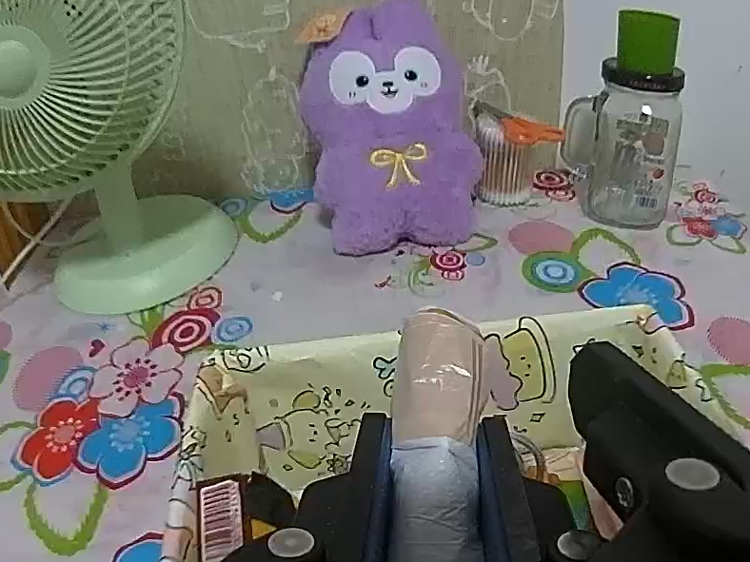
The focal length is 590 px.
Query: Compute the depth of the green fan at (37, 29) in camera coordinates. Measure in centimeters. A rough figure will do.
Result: 26cm
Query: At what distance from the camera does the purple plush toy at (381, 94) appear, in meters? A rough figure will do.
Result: 0.44m
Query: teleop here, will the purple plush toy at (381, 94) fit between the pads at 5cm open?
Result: no
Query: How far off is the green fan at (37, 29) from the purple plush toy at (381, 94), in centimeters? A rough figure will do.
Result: 26cm
